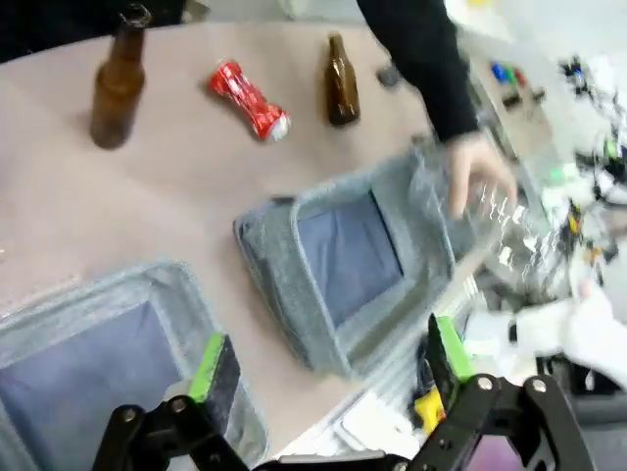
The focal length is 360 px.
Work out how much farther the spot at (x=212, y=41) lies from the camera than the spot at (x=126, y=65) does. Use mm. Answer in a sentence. That's about 222mm.
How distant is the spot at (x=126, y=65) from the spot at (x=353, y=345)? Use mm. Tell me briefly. Looks like 428mm.
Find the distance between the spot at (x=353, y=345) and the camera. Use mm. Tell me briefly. Somewhere near 475mm.
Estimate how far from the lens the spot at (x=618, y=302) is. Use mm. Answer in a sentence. It's 2117mm away.
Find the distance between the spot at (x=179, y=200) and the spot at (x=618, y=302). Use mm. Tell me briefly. ~3215mm
